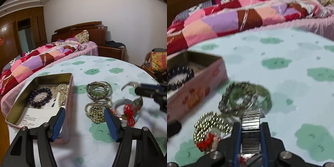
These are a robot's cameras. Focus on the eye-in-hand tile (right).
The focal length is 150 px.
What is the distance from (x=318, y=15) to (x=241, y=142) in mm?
1362

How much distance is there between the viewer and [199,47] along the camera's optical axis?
1.490 ft

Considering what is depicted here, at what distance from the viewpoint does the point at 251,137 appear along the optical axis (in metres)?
0.111

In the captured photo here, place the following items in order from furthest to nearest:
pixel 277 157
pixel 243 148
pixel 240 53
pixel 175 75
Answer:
pixel 240 53 → pixel 175 75 → pixel 243 148 → pixel 277 157

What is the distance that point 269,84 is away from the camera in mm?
267

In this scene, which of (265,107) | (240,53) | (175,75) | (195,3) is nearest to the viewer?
(265,107)

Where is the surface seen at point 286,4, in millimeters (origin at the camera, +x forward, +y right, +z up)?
(1187, 328, 730)

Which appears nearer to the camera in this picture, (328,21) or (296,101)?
(296,101)

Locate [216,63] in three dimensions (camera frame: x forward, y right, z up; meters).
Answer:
(0.270, -0.062, 0.038)

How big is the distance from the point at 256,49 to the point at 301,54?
0.385ft

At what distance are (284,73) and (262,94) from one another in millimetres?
87

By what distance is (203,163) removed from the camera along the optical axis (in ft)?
0.223

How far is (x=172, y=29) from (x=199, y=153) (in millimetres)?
1395

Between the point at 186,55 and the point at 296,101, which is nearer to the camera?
the point at 296,101

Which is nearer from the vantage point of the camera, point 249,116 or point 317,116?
point 249,116

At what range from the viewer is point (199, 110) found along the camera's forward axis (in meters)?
0.239

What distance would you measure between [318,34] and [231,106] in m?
1.158

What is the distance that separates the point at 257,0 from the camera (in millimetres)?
1253

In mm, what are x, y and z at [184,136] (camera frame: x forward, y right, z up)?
(196, -99, -79)

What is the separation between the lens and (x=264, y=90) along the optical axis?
228 millimetres

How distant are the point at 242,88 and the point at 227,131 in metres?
0.074

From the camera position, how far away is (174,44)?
871mm

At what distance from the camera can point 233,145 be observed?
0.087 metres
